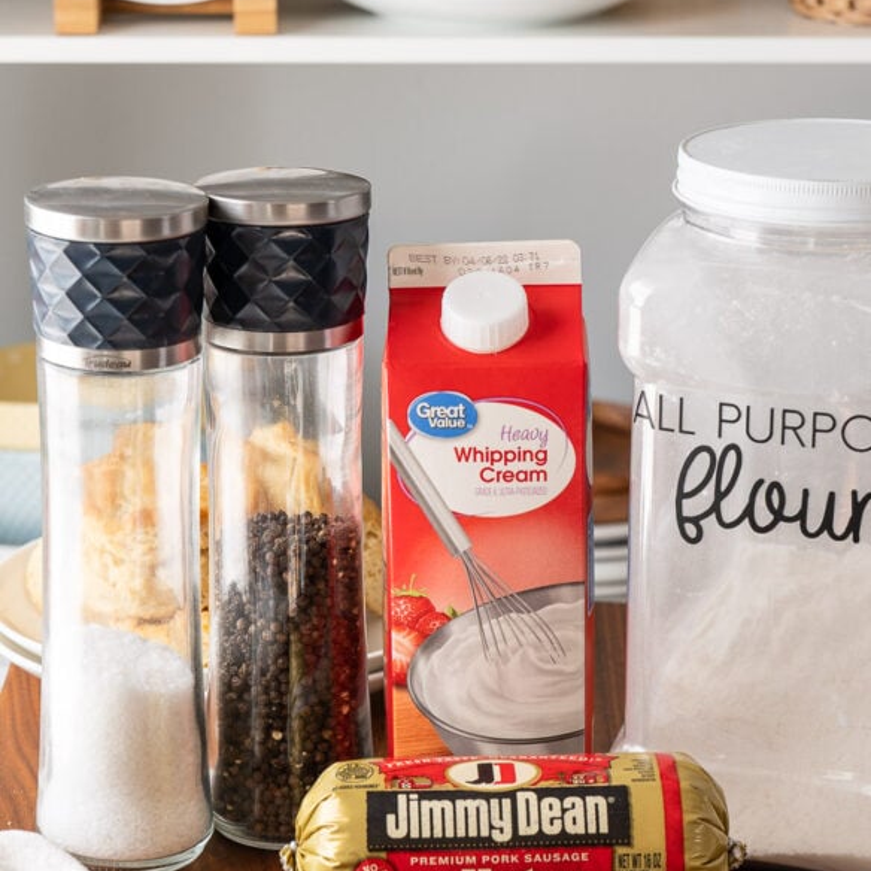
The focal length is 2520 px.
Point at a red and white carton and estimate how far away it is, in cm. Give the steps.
Position in the image: (485, 501)
Opposite edges: (485, 246), (489, 752)
Span in pixels = √((489 - 485)² + (752 - 246)²) = 506 px
True span ≈ 19.0 cm
Depth = focal length · true span / span in pixels = 2520 · 19.0 / 506 = 94.6 cm
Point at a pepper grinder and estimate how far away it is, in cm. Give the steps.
Position in the image: (284, 489)
Opposite edges: (278, 847), (290, 173)
Span in pixels = √((290 - 278)² + (847 - 173)²) = 674 px
True span ≈ 25.0 cm
Depth = focal length · true span / span in pixels = 2520 · 25.0 / 674 = 93.5 cm
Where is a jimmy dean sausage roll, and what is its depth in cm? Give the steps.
Position in the image: (510, 847)
Opposite edges: (287, 856), (730, 843)
Span in pixels = √((730 - 287)² + (856 - 843)²) = 443 px
True span ≈ 15.5 cm
Depth = focal length · true span / span in pixels = 2520 · 15.5 / 443 = 88.2 cm
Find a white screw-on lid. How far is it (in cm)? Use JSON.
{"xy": [829, 172], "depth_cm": 89.1}
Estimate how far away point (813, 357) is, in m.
0.886
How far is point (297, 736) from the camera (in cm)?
95.2
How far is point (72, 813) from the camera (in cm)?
93.2
